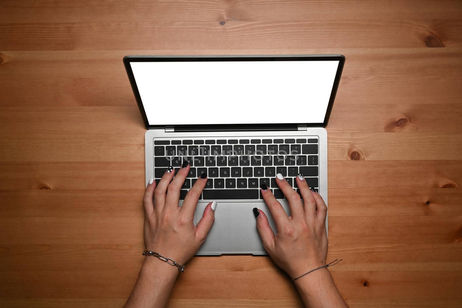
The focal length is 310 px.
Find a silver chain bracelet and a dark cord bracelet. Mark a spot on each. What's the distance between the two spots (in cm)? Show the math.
Silver chain bracelet: at (164, 259), depth ≈ 49.0 cm
Dark cord bracelet: at (319, 268), depth ≈ 48.8 cm
Gap across the image ≈ 24.7 cm
Depth gap = 49.0 − 48.8 = 0.2 cm
Total distance = √(gap across the image² + depth gap²) = √(24.7² + 0.2²) = 24.7 cm
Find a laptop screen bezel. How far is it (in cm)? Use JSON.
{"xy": [234, 58], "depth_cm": 40.8}
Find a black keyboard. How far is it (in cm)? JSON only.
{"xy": [240, 164], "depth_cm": 51.1}
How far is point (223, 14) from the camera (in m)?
0.544
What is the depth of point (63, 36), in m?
0.543
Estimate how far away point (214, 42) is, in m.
0.540
